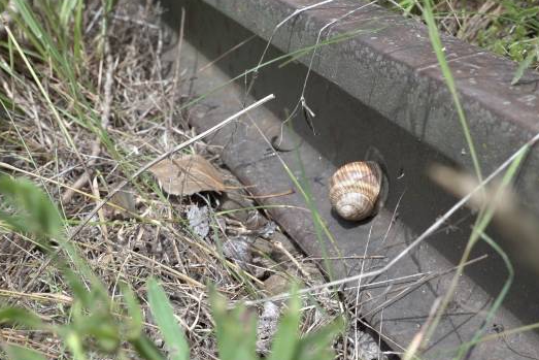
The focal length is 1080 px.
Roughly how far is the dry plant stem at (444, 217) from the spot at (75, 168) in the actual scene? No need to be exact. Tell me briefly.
33 cm or so.
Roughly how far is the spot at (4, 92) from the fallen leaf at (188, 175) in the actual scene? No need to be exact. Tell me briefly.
18 cm or so.
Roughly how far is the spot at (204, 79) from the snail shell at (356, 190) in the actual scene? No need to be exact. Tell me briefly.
26 cm or so.
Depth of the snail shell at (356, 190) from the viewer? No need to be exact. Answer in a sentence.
It's 67 cm away.
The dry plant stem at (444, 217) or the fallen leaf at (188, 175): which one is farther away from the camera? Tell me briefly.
The fallen leaf, by depth.
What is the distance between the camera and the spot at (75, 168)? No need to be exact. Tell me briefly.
About 78 cm from the camera.
